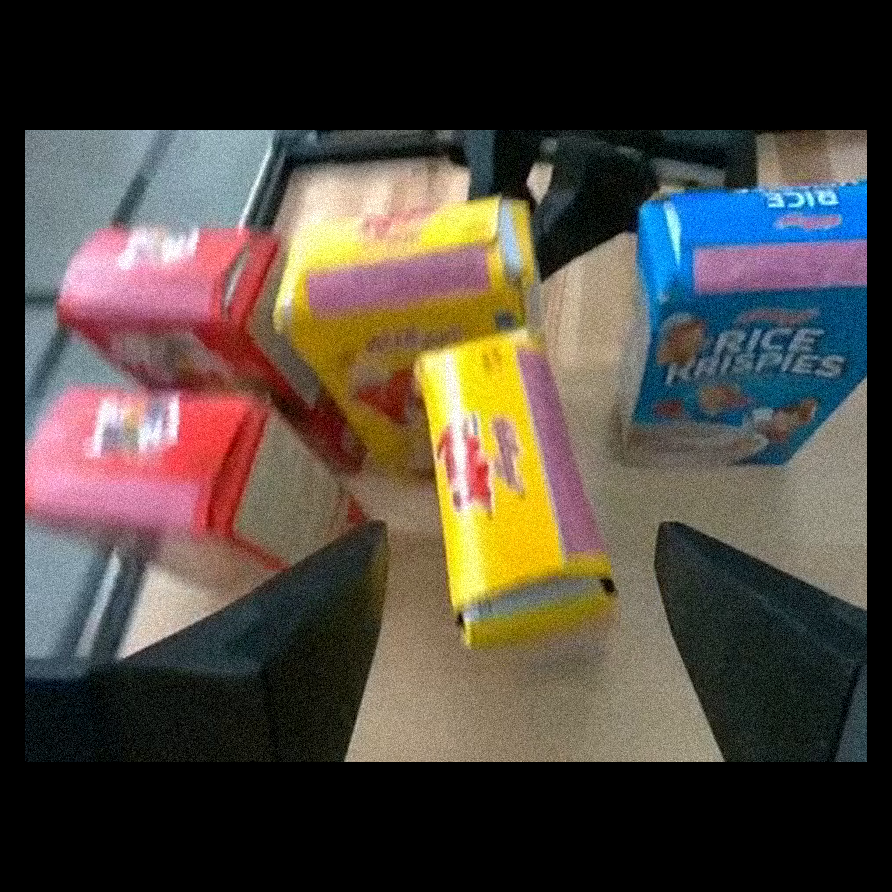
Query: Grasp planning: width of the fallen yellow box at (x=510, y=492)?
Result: 35 mm
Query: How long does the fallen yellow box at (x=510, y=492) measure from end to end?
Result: 76 mm
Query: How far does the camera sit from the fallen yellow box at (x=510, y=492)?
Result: 134 mm
